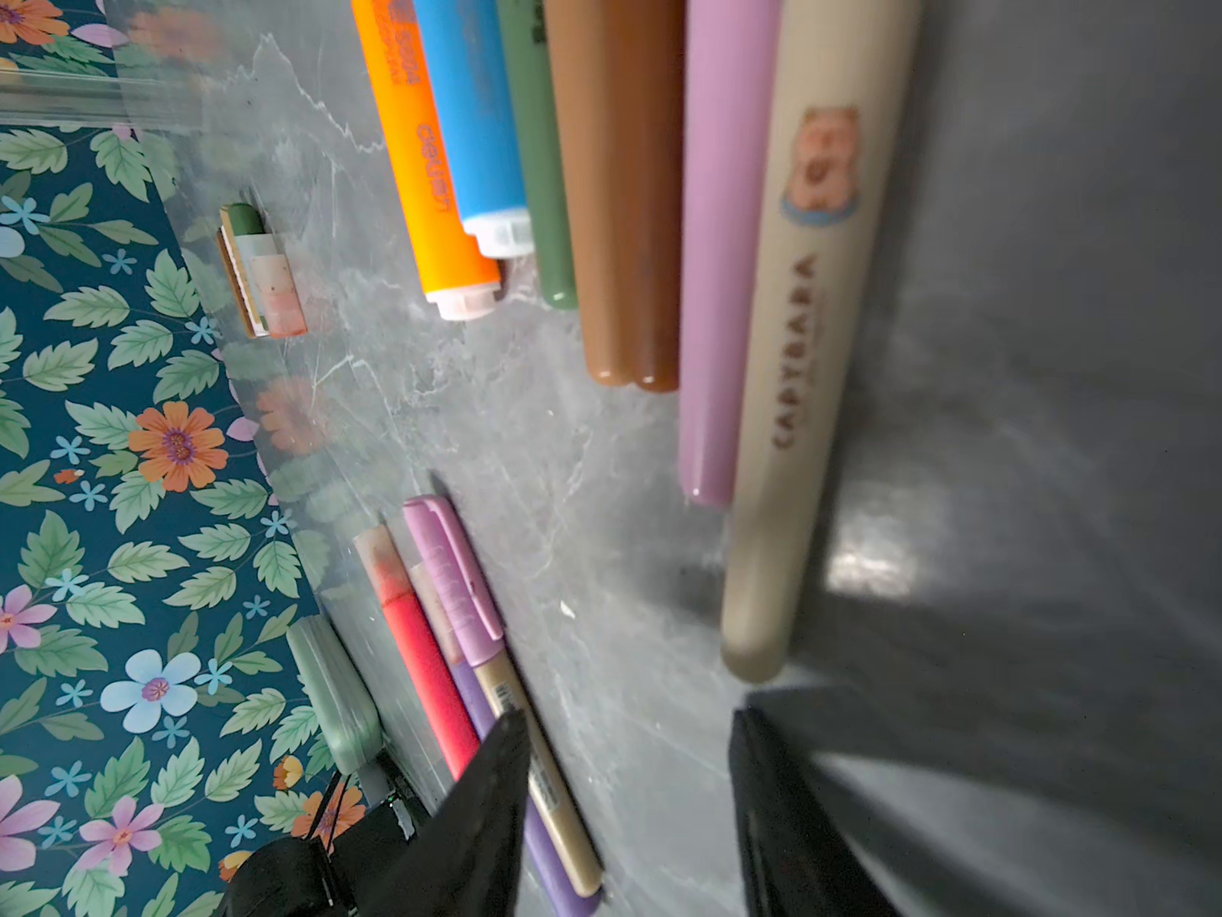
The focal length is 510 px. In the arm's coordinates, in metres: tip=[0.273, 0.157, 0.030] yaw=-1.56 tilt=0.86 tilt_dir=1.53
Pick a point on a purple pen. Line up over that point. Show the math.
Purple pen: pixel (722, 275)
Spot straight below the gripper: (688, 679)
Error right in the image ~ 0.011 m
Error up in the image ~ 0.077 m
Image right, in the arm's axes = (cos(yaw), sin(yaw)) = (cos(-1.56), sin(-1.56)) = (0.011, -1.000)
Image up, in the arm's axes = (-sin(yaw), cos(yaw)) = (1.000, 0.011)
Move = error right * image right + error up * image up = 0.011 * (0.011, -1.000) + 0.077 * (1.000, 0.011) = (0.077, -0.010) m
Goal = tip + move = (0.273, 0.157) + (0.077, -0.010) = (0.350, 0.147) m
Length of the move = sqrt(0.077**2 + (-0.010)**2) = 0.078 m
Lined up before moving (within 0.02 m)? 0.078 >= 0.02, so no
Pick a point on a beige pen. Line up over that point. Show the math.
Beige pen: pixel (845, 52)
Spot straight below the gripper: (688, 679)
Error right in the image ~ 0.022 m
Error up in the image ~ 0.096 m
Image right, in the arm's axes = (cos(yaw), sin(yaw)) = (cos(-1.56), sin(-1.56)) = (0.011, -1.000)
Image up, in the arm's axes = (-sin(yaw), cos(yaw)) = (1.000, 0.011)
Move = error right * image right + error up * image up = 0.022 * (0.011, -1.000) + 0.096 * (1.000, 0.011) = (0.096, -0.021) m
Goal = tip + move = (0.273, 0.157) + (0.096, -0.021) = (0.369, 0.136) m
Length of the move = sqrt(0.096**2 + (-0.021)**2) = 0.098 m
Lined up before moving (within 0.02 m)? 0.098 >= 0.02, so no
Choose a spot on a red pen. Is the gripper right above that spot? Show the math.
Red pen: pixel (412, 632)
Spot straight below the gripper: (688, 679)
Error right in the image ~ -0.163 m
Error up in the image ~ -0.096 m (as if seen from straight overhead; perspective puts the point's pixel above the landing spot)
Image right, in the arm's axes = (cos(yaw), sin(yaw)) = (cos(-1.56), sin(-1.56)) = (0.011, -1.000)
Image up, in the arm's axes = (-sin(yaw), cos(yaw)) = (1.000, 0.011)
Move = error right * image right + error up * image up = -0.163 * (0.011, -1.000) + (-0.096) * (1.000, 0.011) = (-0.098, 0.162) m
Goal = tip + move = (0.273, 0.157) + (-0.098, 0.162) = (0.175, 0.319) m
Length of the move = sqrt((-0.098)**2 + 0.162**2) = 0.189 m
Lined up (within 0.02 m)? 0.189 >= 0.02, so no
